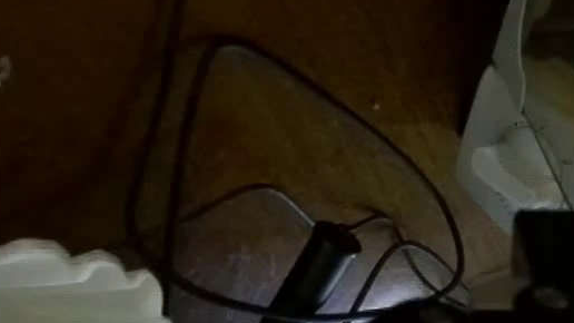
point (x=411, y=217) distance to camera (m)	0.414
more distant: point (x=145, y=89) or point (x=455, y=42)	point (x=455, y=42)
point (x=93, y=115) distance from viewpoint (m)	0.288
distance from point (x=79, y=301) to point (x=227, y=51) (m)	0.100
